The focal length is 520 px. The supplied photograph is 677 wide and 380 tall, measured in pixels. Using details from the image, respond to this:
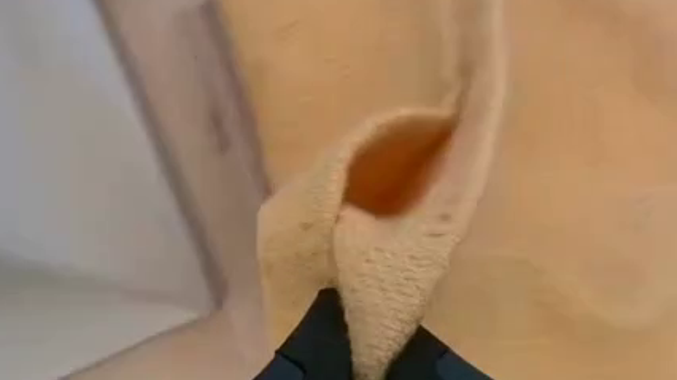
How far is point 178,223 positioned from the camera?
26.8cm

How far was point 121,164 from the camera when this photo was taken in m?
0.28

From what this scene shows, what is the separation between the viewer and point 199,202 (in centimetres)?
27.0

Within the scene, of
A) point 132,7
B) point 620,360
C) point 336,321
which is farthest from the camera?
point 132,7

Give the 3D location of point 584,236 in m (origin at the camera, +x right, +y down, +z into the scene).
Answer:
(0.115, 0.022, 0.248)

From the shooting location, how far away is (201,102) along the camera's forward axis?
0.934 feet

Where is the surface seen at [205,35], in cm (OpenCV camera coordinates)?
(-7.6, -8.8, 29.5)

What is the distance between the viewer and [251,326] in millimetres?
253

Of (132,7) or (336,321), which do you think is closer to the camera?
(336,321)

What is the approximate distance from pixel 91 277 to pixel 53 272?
2.3 centimetres

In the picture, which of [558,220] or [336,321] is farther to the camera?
[558,220]

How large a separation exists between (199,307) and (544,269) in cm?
16.8

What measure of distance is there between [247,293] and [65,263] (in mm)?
103

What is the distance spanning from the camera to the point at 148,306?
0.846ft

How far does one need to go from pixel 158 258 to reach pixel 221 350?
0.195 feet

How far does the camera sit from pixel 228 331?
9.93 inches

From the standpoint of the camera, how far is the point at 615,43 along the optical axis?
28.0 centimetres

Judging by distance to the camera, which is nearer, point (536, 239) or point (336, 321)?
point (336, 321)

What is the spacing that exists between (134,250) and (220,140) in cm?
7.5

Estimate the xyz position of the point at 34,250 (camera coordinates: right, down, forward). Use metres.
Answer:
(-0.168, 0.033, 0.270)

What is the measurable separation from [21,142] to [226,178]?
0.13 m

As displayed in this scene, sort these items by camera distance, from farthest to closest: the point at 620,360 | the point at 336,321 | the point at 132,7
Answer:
the point at 132,7
the point at 620,360
the point at 336,321

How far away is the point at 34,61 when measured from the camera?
300mm
